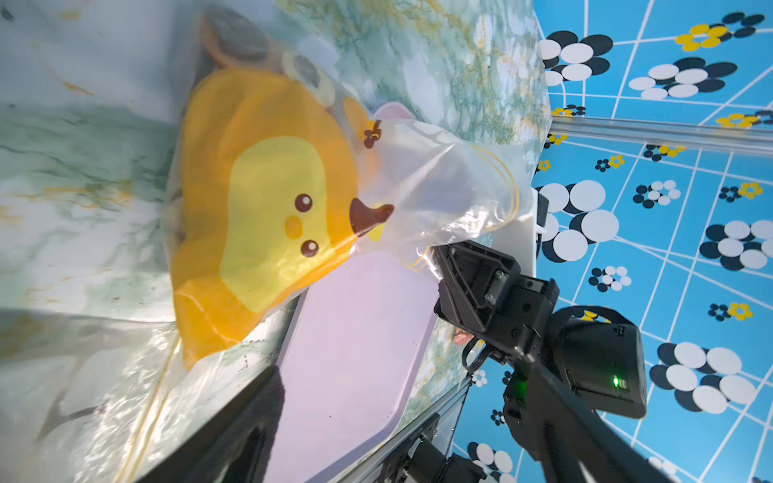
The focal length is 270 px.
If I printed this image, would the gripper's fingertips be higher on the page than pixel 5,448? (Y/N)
Y.
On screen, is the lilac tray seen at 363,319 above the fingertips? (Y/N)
Y.
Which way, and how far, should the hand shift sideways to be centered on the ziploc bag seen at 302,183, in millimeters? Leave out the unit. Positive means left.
43
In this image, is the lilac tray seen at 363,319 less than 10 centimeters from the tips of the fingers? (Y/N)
N.
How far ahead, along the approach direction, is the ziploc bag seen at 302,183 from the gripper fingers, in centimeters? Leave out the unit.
5.2
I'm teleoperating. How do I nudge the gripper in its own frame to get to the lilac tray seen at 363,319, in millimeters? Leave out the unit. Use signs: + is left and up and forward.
(40, -137, 167)
